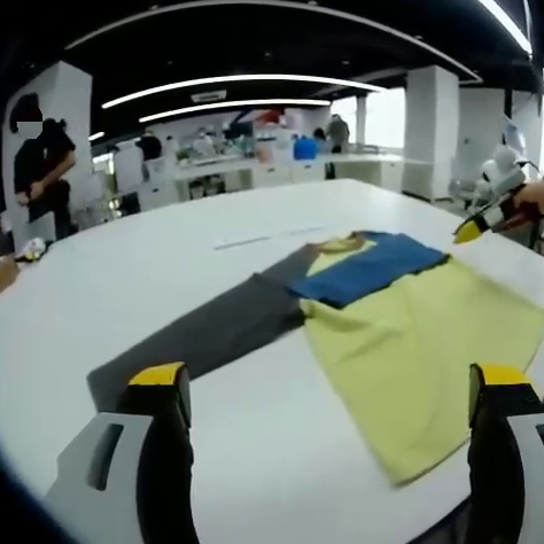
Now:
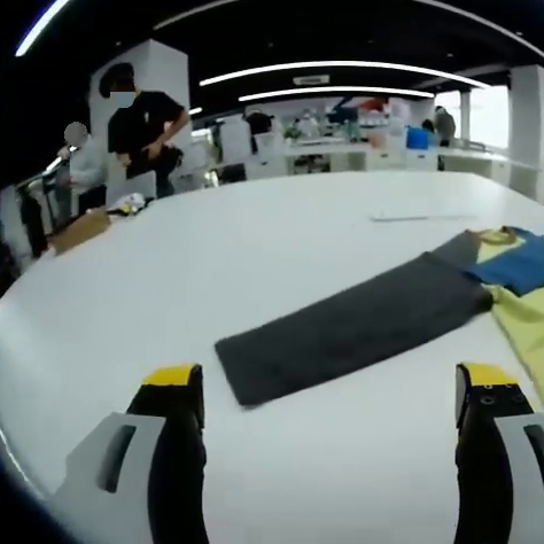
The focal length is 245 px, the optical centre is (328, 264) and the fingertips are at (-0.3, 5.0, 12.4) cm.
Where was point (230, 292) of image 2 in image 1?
[100, 330]
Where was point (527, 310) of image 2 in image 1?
[344, 321]
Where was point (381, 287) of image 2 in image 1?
[201, 313]
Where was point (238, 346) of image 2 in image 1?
[101, 377]
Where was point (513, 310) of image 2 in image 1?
[329, 322]
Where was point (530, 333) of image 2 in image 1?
[346, 343]
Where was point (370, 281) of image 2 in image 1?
[199, 308]
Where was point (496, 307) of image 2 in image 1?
[309, 321]
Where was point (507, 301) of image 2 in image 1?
[321, 314]
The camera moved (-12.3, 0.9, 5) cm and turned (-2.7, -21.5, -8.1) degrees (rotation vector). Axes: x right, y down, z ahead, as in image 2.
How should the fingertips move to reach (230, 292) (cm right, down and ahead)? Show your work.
Match in image 1: (100, 330)
Lens distortion: too large to triangulate
Depth ≈ 31.3 cm
Right of the camera ≈ -13.4 cm
Down from the camera ≈ 3.8 cm
Offset = (right, down, depth) − fingertips = (-13.4, 3.8, 31.3) − (-0.3, 5.0, 12.4) = (-13.1, -1.2, 18.9) cm
If I closed now, would that point be between the fingertips? no
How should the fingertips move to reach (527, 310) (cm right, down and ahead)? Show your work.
Match in image 1: (344, 321)
Lens distortion: too large to triangulate
Depth ≈ 21.9 cm
Right of the camera ≈ 24.2 cm
Down from the camera ≈ 5.6 cm
Offset = (right, down, depth) − fingertips = (24.2, 5.6, 21.9) − (-0.3, 5.0, 12.4) = (24.5, 0.6, 9.5) cm
If I closed now, would that point be between the fingertips? no
